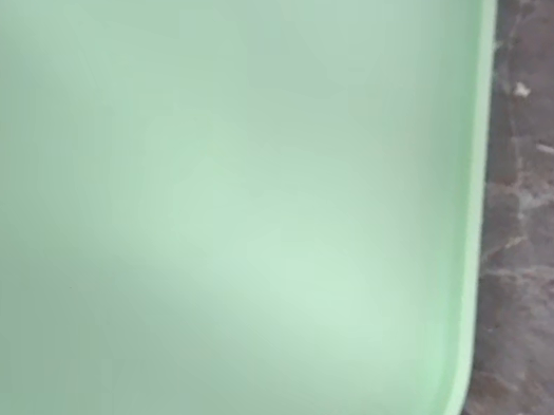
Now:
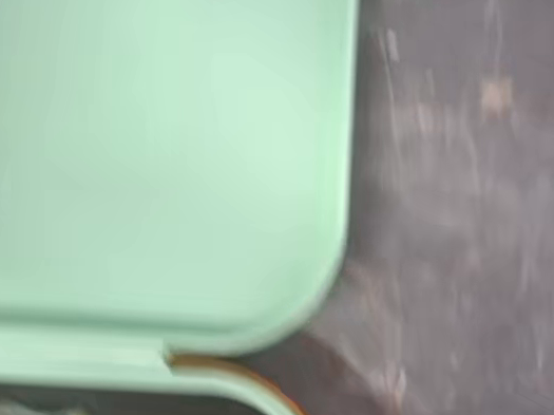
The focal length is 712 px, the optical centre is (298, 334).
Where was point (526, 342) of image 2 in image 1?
out of view
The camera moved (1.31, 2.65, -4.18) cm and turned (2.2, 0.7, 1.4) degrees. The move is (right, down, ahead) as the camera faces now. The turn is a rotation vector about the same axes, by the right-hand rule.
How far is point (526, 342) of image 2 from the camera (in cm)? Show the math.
In image 1: out of view, so can't triangulate
Depth by eye ~ 15.2 cm
